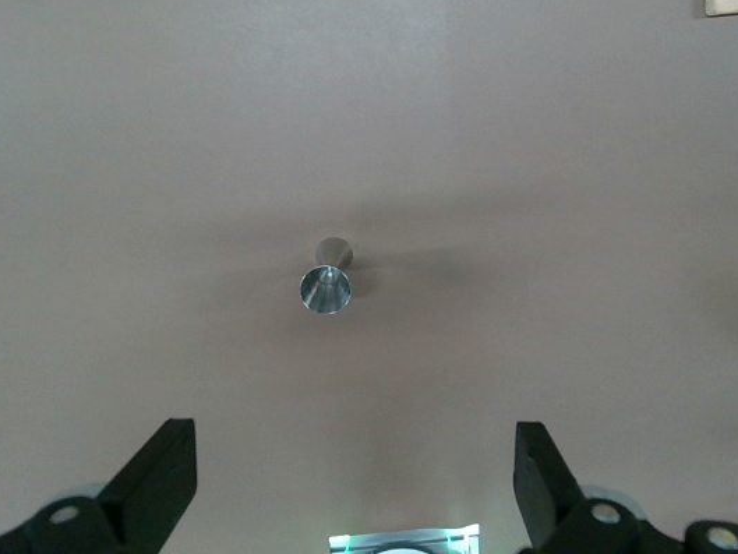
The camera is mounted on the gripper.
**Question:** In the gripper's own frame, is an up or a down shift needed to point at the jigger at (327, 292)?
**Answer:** Down.

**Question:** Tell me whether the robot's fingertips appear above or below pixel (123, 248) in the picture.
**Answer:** Below.

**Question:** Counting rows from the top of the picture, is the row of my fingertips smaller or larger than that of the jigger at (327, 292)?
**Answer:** Larger.

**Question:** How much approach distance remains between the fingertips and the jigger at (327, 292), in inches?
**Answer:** Around 13.4 inches.

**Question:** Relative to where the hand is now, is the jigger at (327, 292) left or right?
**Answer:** Left.

